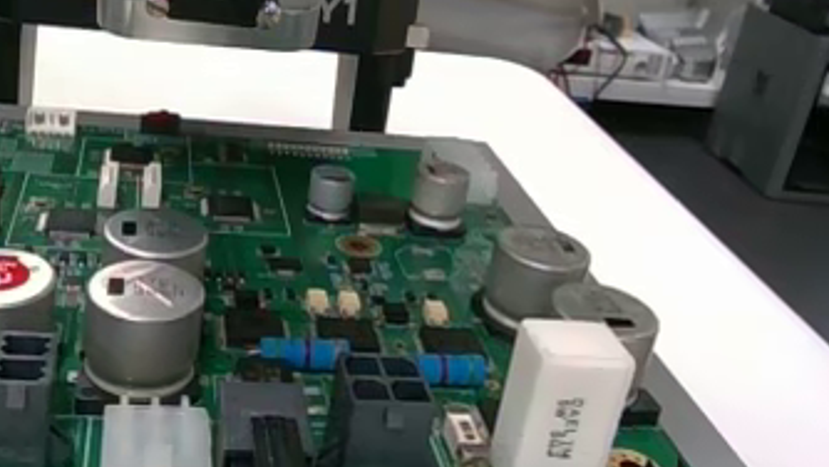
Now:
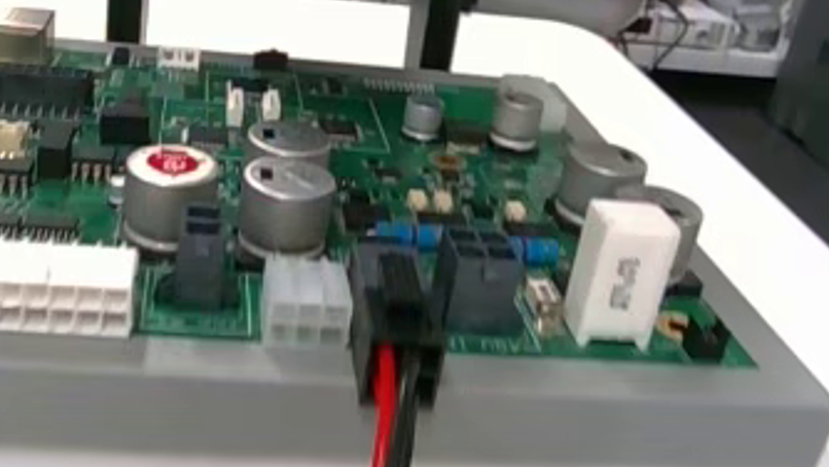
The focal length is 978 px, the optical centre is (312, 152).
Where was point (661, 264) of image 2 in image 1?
[610, 403]
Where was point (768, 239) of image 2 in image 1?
[716, 289]
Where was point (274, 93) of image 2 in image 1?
[157, 166]
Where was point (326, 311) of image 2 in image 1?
out of view
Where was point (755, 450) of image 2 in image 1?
out of view
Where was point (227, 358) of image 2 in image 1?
out of view
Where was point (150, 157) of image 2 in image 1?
out of view
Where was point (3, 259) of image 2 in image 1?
out of view
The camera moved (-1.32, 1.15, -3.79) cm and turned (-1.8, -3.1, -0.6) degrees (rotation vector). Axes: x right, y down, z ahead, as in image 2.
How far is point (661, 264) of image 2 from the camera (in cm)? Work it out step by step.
In image 1: (610, 403)
Lens distortion: small
Without the rotation = (610, 403) rotated by (1.8, 3.1, 0.6) degrees = (664, 378)
Parallax in y = 378 − 264 = 114 px
Pixels from centre = 378 − 152 = 226 px
Depth = (focal length × move down − pixels from centre × move ahead) ÷ parallax = (978 × 1.15 − 226 × (-3.79)) ÷ 114 = (1124.7 − (-856.54)) ÷ 114 = 1981.24 ÷ 114 = 17.4 cm
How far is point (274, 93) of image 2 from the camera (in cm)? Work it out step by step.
In image 1: (157, 166)
Lens distortion: small
Without the rotation = (157, 166) rotated by (1.8, 3.1, 0.6) degrees = (211, 134)
Parallax in x = 211 − 274 = -63 px
Pixels from centre = 211 − 312 = -101 px
Depth = (focal length × move right − pixels from centre × move ahead) ÷ parallax = (978 × (-1.32) − (-101) × (-3.79)) ÷ (-63) = (-1290.96 − 382.79) ÷ (-63) = -1673.75 ÷ (-63) = 26.6 cm
